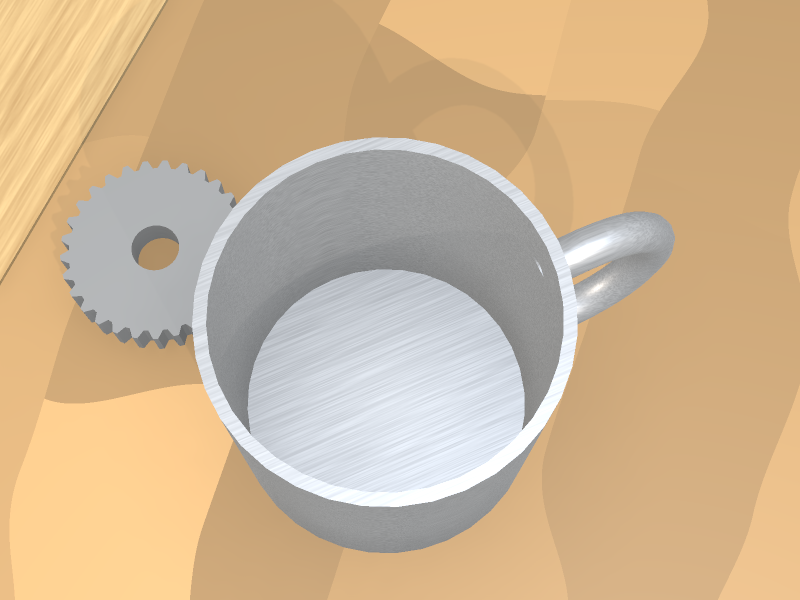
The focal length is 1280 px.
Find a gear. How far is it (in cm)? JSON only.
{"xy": [122, 239], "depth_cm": 36.4}
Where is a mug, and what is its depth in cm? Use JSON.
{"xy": [399, 334], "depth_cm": 36.3}
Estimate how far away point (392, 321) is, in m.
0.364
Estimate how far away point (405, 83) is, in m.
0.391
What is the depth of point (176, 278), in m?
0.361
